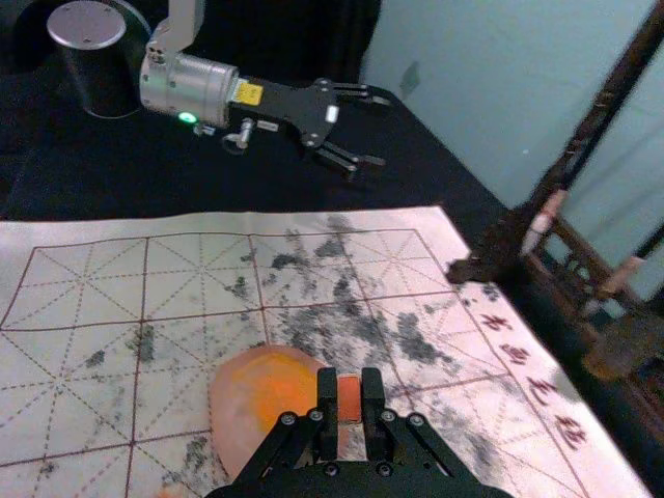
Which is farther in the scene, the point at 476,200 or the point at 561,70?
the point at 476,200

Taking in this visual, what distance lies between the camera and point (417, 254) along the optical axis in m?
0.452

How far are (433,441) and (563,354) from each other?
0.999ft

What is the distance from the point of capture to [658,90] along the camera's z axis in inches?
14.82

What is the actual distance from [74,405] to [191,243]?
0.176m

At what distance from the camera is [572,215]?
46.9 centimetres

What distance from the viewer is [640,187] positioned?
39.6cm

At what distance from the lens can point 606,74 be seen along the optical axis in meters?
0.422

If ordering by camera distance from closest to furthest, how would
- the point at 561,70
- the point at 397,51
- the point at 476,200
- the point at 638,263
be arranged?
the point at 638,263
the point at 561,70
the point at 476,200
the point at 397,51

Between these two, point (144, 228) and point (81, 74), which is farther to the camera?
point (144, 228)

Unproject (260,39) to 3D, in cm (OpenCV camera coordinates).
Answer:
(-15.3, -46.8, 90.8)

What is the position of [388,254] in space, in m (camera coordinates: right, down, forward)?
(0.064, 0.006, 0.444)

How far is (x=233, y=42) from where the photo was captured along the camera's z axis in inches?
35.37

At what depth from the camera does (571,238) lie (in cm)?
33.6

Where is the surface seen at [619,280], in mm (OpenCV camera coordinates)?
(204, 22, 284)

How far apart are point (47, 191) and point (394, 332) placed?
392mm

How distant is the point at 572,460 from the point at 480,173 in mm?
412

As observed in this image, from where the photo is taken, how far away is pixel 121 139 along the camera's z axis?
53.3cm

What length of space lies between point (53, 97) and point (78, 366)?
0.494 meters

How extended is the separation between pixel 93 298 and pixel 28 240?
0.340 ft

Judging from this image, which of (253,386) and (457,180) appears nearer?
(253,386)

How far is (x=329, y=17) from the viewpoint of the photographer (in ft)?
2.835

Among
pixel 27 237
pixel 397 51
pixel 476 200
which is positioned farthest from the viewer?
pixel 397 51
